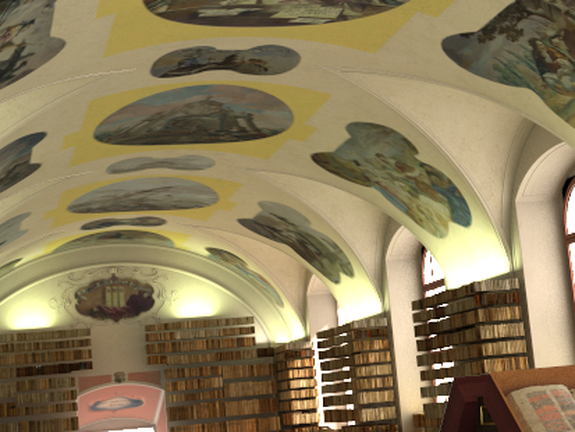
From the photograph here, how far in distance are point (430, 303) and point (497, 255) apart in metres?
2.02

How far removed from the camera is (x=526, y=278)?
2258 centimetres

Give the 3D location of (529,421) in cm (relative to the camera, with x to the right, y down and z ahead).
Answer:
(161, 136, 816)

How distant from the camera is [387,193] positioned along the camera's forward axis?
84.1 feet

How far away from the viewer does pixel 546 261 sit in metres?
22.7

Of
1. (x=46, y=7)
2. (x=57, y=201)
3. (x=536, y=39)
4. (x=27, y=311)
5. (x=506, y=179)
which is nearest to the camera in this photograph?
(x=46, y=7)

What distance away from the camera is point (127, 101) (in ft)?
70.5

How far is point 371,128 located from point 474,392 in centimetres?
1403

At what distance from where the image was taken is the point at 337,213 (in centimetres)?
2957

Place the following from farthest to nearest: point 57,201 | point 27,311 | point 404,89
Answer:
point 27,311 → point 57,201 → point 404,89

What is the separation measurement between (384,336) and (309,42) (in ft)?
41.0

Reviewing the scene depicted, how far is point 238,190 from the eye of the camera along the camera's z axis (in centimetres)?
2999

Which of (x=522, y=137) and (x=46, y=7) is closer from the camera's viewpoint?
(x=46, y=7)

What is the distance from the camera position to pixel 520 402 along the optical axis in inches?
328

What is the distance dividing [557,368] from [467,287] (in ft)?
47.1

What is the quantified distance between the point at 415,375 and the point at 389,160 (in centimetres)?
785

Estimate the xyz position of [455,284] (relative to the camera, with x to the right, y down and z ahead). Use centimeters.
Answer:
(351, 143, 2563)

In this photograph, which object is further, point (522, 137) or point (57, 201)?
point (57, 201)

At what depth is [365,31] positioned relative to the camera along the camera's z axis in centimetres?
1841

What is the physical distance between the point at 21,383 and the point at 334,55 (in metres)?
20.6

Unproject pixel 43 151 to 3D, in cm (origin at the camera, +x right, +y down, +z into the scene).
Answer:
(-451, -120, 2300)

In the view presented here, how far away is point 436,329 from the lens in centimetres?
2442
